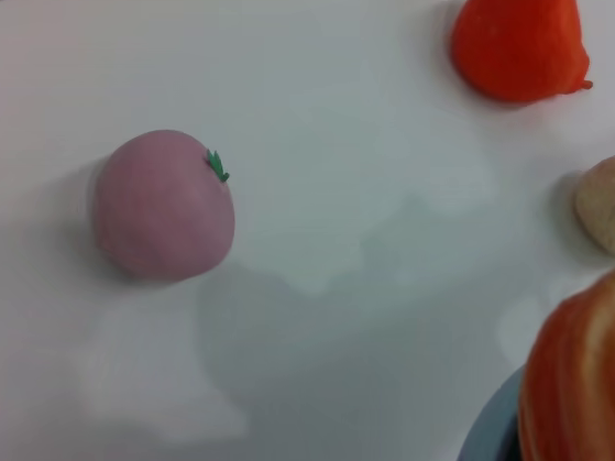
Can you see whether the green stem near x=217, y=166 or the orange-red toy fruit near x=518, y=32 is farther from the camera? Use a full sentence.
Depth comparison of the green stem near x=217, y=166 and the orange-red toy fruit near x=518, y=32: the farther is the orange-red toy fruit.

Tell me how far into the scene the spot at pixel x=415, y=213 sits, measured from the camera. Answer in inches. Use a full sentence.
The spot at pixel x=415, y=213 lies at roughly 14.1 in from the camera.

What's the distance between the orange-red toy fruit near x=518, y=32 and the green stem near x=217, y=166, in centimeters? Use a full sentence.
distance from the orange-red toy fruit near x=518, y=32 to the green stem near x=217, y=166 is roughly 20.3 cm

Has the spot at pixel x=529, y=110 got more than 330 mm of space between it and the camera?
Yes

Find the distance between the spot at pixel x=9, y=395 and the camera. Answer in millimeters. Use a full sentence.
Measured from the camera, the spot at pixel x=9, y=395 is 251 mm away.

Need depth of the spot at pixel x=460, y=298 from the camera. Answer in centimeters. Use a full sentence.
The distance from the camera to the spot at pixel x=460, y=298 is 34.4 cm.

